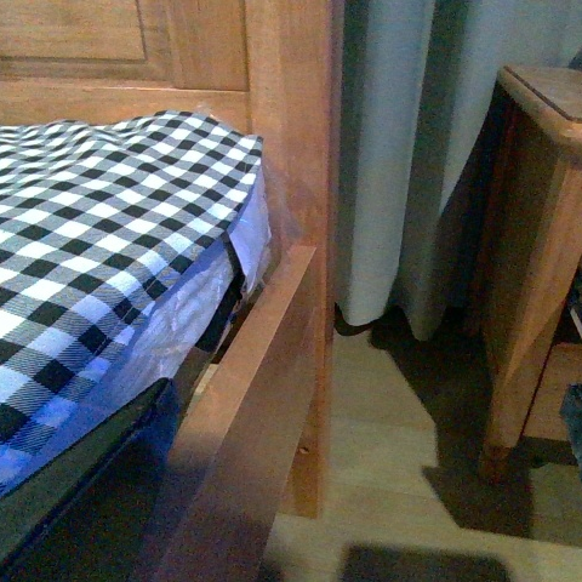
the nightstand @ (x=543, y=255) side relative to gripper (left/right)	Right
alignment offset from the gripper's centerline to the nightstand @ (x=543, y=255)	Right: 20.6 cm, down: 13.0 cm
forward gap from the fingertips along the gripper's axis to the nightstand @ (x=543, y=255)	35.1 cm
